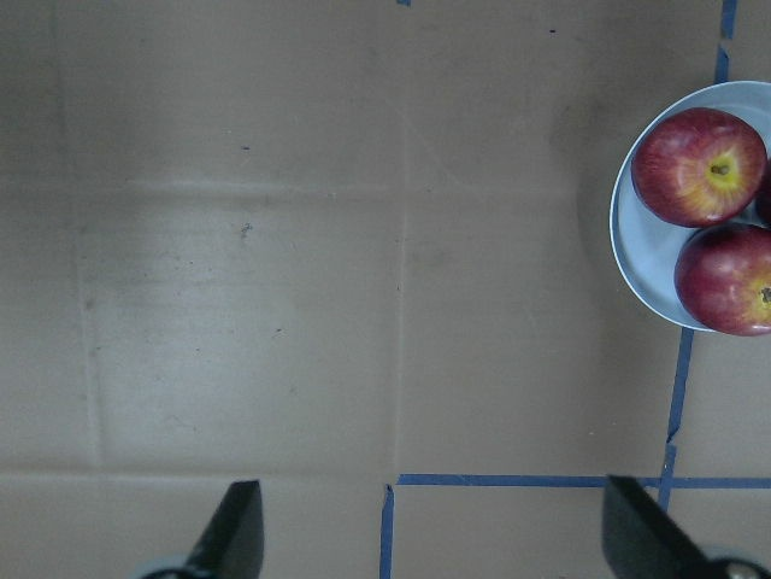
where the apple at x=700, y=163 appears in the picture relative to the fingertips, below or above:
Above.
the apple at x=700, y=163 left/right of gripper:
Right.
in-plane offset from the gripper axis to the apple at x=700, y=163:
184 millimetres to the right; 118 millimetres up.
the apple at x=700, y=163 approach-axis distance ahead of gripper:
208 millimetres.
